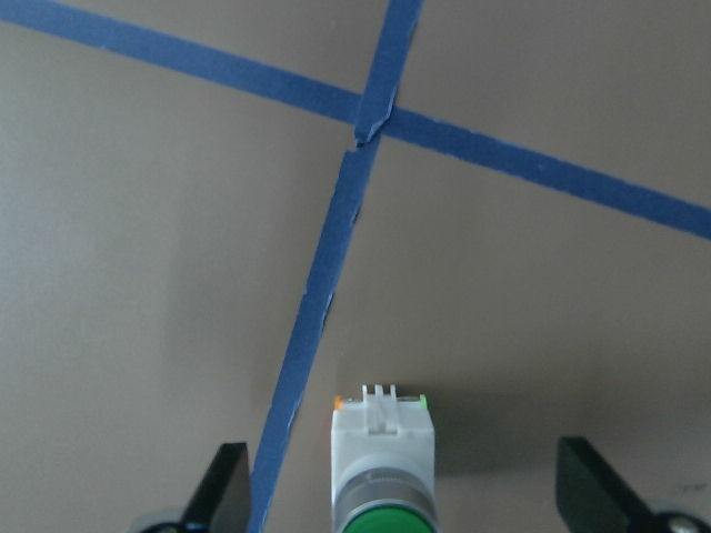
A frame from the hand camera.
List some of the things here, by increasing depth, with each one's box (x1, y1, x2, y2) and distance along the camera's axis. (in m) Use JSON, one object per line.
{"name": "blue tape", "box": [0, 0, 360, 123], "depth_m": 0.167}
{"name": "blue tape", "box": [354, 0, 422, 143], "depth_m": 0.167}
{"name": "blue tape", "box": [383, 109, 711, 239], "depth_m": 0.172}
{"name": "blue tape", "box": [248, 137, 379, 533], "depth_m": 0.176}

